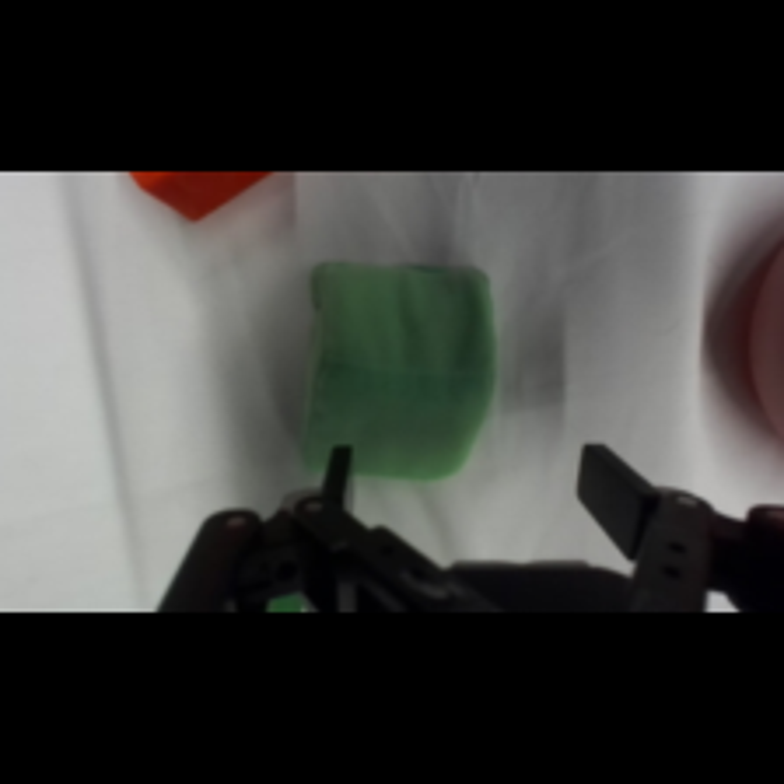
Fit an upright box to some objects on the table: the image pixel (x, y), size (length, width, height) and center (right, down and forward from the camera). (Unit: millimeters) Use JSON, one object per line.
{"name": "green object", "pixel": [404, 358], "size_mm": [92, 73, 39], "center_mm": [2, -9, 183]}

